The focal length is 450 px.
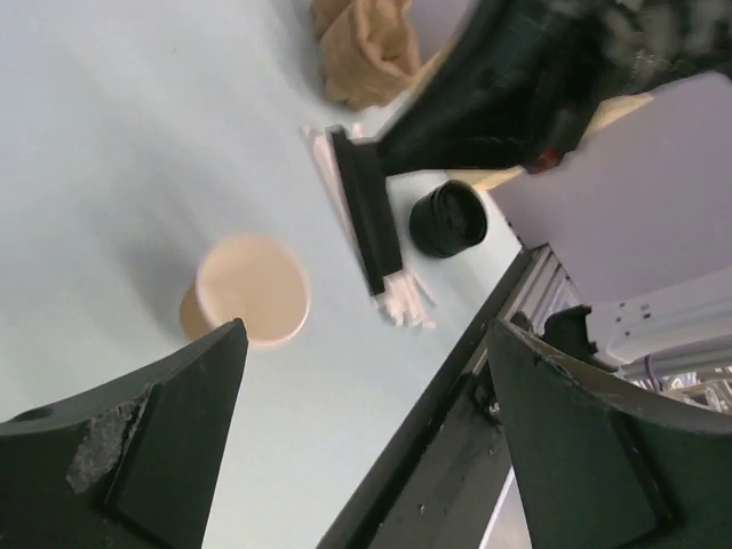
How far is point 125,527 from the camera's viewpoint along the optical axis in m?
0.08

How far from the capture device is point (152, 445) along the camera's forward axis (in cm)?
8.7

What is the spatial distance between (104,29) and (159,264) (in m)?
0.24

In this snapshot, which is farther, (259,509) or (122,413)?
(259,509)

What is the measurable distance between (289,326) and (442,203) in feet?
1.00

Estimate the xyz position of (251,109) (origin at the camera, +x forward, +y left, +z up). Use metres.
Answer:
(0.503, 0.135, 0.191)

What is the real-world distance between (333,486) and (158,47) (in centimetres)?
46.8

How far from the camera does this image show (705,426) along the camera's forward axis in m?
0.06

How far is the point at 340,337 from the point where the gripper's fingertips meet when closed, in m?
0.33

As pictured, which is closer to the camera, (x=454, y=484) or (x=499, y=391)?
(x=499, y=391)

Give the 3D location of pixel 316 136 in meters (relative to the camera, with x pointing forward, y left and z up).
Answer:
(0.546, 0.066, 0.173)

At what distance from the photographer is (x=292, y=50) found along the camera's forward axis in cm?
58.0

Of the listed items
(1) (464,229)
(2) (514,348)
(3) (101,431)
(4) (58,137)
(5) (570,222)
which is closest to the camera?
(3) (101,431)

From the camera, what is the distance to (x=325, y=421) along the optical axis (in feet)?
1.41

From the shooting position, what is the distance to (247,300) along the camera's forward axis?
0.37 metres

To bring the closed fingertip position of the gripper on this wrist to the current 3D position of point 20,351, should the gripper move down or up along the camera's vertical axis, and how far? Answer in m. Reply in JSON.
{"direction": "down", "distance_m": 0.032}

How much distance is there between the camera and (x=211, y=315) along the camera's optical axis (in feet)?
0.98

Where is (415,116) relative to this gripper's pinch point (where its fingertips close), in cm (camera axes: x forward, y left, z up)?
(7.7, -2.5, 10.0)

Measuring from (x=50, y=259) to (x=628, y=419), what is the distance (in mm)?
384

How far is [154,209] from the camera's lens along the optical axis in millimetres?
394

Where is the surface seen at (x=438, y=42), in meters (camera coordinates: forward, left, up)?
(0.743, -0.115, 0.394)

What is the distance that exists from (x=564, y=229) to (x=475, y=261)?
0.24 metres

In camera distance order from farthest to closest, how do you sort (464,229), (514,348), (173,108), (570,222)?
(570,222), (464,229), (173,108), (514,348)

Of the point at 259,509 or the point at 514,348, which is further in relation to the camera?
the point at 259,509

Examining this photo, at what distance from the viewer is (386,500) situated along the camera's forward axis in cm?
44.6

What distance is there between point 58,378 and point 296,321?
169 millimetres

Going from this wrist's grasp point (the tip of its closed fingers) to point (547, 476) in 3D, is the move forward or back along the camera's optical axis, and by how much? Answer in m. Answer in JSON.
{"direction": "back", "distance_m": 0.049}
